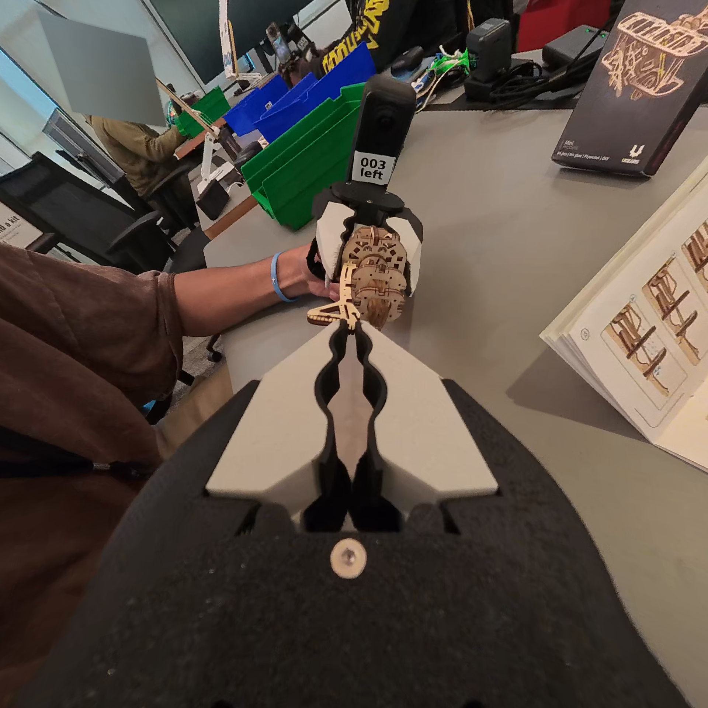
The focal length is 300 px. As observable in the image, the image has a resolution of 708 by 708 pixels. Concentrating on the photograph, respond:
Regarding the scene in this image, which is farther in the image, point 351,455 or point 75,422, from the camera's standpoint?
point 75,422

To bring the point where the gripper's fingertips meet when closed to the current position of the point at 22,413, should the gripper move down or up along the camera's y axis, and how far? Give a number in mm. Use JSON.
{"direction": "down", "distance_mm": 70}

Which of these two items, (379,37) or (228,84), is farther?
(228,84)

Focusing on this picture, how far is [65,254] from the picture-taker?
2334mm

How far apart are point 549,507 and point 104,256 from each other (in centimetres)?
153.4

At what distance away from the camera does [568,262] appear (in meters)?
0.27

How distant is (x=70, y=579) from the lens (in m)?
0.26

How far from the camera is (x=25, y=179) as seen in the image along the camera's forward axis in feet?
3.61

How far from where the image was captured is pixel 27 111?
3441 mm

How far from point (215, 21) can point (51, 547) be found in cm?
408.0

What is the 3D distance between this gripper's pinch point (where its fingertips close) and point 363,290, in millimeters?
40

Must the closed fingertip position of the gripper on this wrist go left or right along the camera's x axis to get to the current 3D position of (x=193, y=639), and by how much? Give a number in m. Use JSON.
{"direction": "left", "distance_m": 0.022}

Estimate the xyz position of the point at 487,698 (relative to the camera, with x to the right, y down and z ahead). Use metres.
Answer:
(0.017, 0.043, 0.037)

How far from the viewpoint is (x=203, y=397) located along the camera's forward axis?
1.436 feet

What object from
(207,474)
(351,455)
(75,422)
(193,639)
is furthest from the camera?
(75,422)

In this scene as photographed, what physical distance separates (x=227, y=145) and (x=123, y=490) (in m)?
1.26

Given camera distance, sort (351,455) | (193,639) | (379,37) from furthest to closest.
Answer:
1. (379,37)
2. (351,455)
3. (193,639)

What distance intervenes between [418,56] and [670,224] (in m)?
0.80

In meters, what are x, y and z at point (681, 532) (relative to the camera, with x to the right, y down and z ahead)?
(0.163, 0.089, 0.148)

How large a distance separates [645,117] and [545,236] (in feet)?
0.38

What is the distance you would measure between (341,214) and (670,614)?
0.30 metres

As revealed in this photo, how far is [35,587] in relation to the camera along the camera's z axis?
0.788ft

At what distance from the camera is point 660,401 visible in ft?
0.56

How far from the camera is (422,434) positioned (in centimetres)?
7.7

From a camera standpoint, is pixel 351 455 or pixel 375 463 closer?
pixel 375 463

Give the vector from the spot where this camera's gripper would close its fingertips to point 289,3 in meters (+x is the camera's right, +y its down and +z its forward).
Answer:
(-0.577, -3.138, 2.517)

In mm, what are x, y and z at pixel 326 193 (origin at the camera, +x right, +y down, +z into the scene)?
(-26, -148, 274)
